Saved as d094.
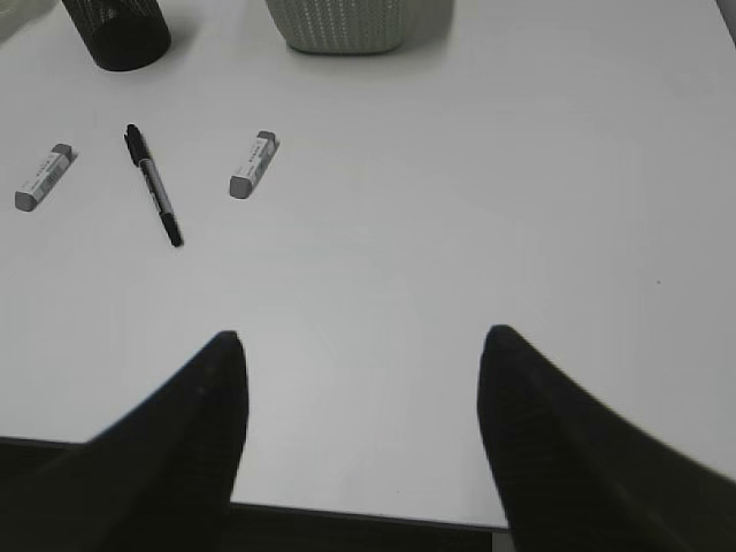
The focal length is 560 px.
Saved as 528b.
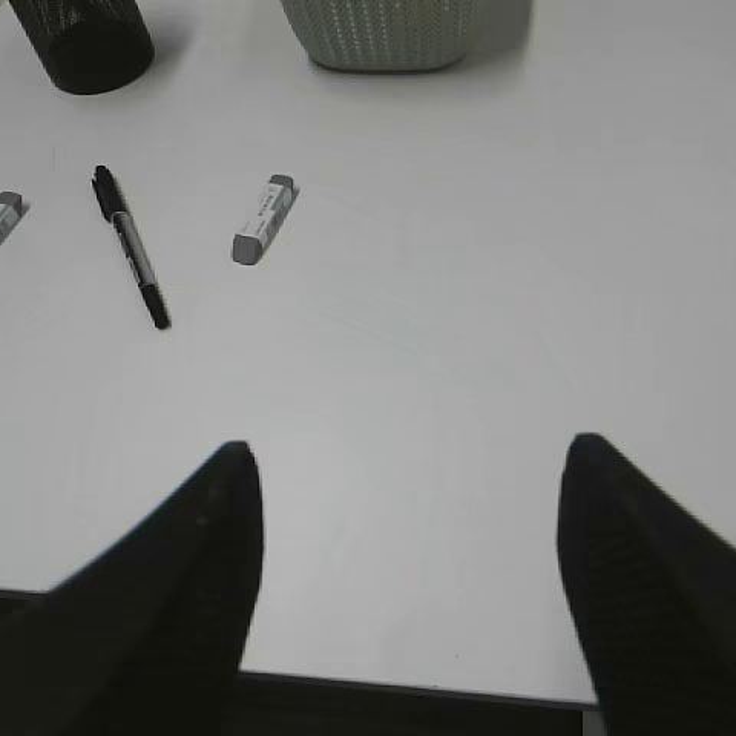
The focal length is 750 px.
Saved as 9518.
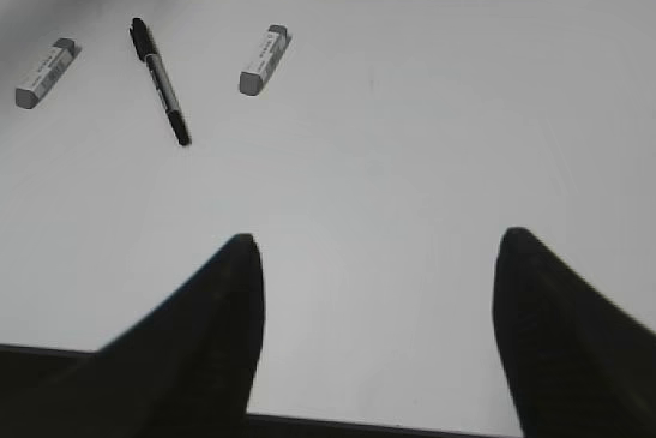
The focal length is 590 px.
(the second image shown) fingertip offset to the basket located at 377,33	Left by 14 millimeters, then up by 52 millimeters, then forward by 430 millimeters.
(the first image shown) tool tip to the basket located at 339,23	432 millimeters.
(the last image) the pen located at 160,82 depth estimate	442 millimeters.
